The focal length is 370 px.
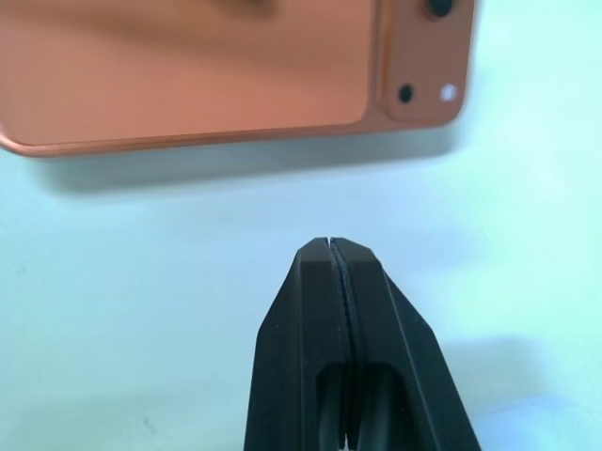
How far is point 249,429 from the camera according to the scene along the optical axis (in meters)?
0.053

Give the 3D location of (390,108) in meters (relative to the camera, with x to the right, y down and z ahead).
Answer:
(0.036, -0.045, 0.141)

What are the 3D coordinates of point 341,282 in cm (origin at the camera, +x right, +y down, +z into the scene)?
(0.9, 1.1, 7.4)

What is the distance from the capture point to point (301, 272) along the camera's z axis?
2.95 inches

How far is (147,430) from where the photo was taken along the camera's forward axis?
4.49 inches

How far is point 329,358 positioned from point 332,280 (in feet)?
0.060

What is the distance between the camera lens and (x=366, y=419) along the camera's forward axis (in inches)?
2.49

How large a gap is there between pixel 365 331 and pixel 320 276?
15 mm

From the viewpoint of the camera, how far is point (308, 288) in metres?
0.070

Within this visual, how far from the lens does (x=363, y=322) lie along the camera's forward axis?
63 millimetres

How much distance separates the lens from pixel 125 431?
113 mm

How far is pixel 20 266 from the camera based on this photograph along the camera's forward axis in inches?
4.80

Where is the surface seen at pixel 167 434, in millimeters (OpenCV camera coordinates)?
(-40, 65, 114)

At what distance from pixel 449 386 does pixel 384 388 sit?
1.1 cm

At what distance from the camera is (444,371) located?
0.061 m
